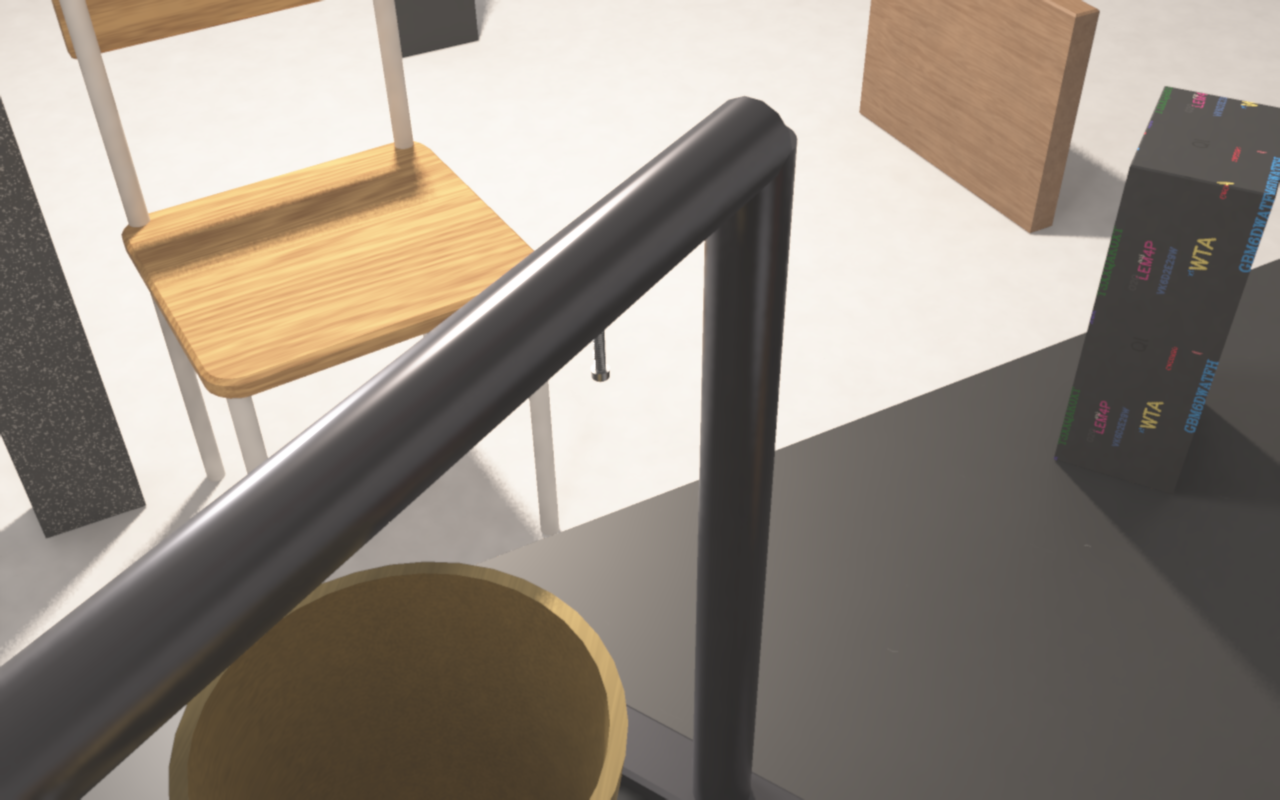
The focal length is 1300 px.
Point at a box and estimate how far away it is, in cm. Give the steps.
Location: (1171, 284)
Opposite edges: (1115, 476), (1227, 98)
Span in the image = sqrt((1227 - 1115)**2 + (476 - 98)**2) = 394 px
Real span ~ 19.5 cm
Depth = focal length * real span / span in the image = 1300 * 19.5 / 394 = 64.3 cm
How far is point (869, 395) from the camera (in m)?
2.142
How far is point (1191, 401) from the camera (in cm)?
63.5
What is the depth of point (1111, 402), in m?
0.656
